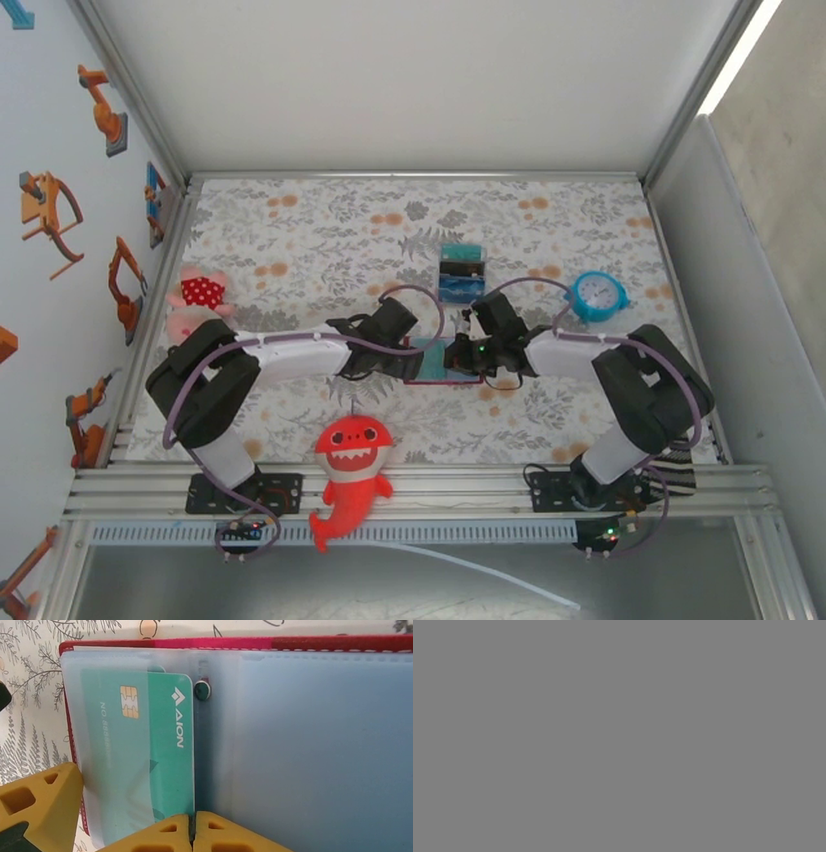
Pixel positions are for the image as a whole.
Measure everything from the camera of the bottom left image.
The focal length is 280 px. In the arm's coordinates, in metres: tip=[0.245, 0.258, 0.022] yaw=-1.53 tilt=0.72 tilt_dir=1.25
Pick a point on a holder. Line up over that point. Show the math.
Holder: pixel (246, 643)
Where the gripper would land: (208, 817)
Offset right in the image: about 0.014 m
Offset up in the image: about 0.060 m
Image right, in the arm's axes = (cos(yaw), sin(yaw)) = (cos(-1.53), sin(-1.53)) = (0.041, -0.999)
Image up, in the arm's axes = (-sin(yaw), cos(yaw)) = (0.999, 0.041)
Move = offset right * image right + offset up * image up = 0.014 * (0.041, -0.999) + 0.060 * (0.999, 0.041) = (0.061, -0.012) m
Target = tip + move = (0.245, 0.258) + (0.061, -0.012) = (0.306, 0.246) m
Distance to move = sqrt(0.061^2 + (-0.012)^2) = 0.062 m
Already lined up (within 0.02 m)? 0.062 >= 0.02, so no
